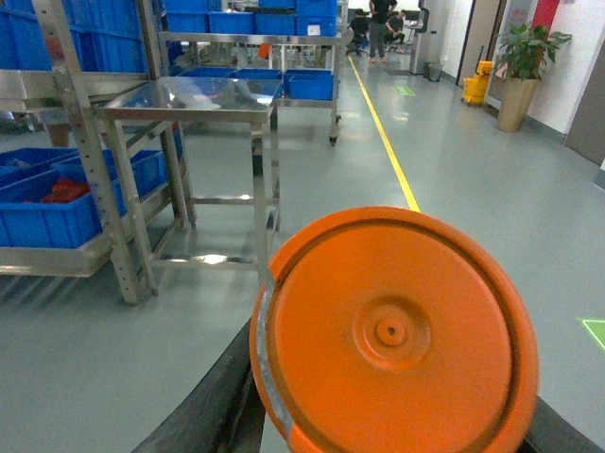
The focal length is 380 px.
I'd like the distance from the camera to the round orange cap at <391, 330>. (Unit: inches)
2.7 in.
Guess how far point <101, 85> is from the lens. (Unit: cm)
123.8 cm.
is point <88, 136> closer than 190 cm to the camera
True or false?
True.
